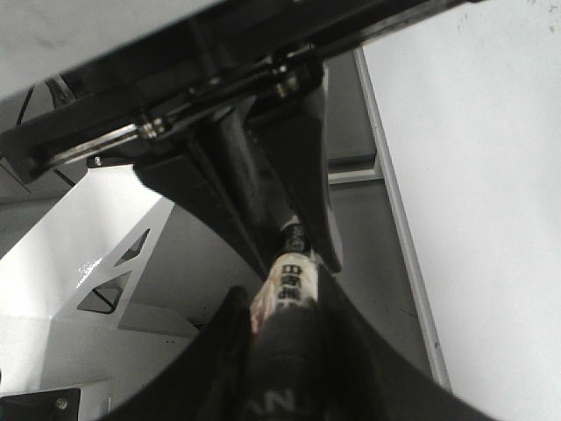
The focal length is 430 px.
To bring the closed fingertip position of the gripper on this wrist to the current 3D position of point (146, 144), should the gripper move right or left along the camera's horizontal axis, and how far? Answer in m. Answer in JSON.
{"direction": "left", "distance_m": 0.045}

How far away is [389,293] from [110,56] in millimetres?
1142

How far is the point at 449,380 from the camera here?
405 mm

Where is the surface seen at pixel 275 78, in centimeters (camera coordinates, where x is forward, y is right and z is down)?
(12.5, -0.1, -3.5)

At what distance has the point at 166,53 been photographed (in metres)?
0.11

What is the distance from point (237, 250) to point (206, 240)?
1.13m

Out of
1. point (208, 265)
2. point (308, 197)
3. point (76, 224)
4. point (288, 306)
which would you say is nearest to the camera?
point (288, 306)

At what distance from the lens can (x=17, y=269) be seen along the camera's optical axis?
1.616 ft

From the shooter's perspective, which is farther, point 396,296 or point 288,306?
point 396,296

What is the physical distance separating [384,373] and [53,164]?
0.12 meters

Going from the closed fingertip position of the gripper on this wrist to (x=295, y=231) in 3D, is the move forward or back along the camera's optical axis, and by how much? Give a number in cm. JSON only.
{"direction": "forward", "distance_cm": 5.5}

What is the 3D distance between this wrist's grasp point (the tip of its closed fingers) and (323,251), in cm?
5.8

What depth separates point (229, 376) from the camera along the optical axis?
0.07 metres

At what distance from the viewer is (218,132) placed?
15.8cm

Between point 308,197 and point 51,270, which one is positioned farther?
point 51,270

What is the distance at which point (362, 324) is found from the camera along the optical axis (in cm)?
9.0

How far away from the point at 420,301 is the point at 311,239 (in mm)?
325

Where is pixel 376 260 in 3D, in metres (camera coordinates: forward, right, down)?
(1.208, 0.276, 0.169)

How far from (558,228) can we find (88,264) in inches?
17.73

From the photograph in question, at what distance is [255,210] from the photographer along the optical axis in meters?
0.17

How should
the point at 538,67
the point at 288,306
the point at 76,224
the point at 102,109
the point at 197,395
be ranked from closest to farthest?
the point at 197,395 → the point at 288,306 → the point at 102,109 → the point at 538,67 → the point at 76,224

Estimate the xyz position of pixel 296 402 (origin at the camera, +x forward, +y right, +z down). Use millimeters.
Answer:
(66, 3, 31)

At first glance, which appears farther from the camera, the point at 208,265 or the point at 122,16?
the point at 208,265

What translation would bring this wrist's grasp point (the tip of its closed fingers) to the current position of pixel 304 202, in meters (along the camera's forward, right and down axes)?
(0.036, 0.007, -0.031)

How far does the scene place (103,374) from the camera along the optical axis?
1.754ft

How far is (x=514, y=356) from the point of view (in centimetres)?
35.4
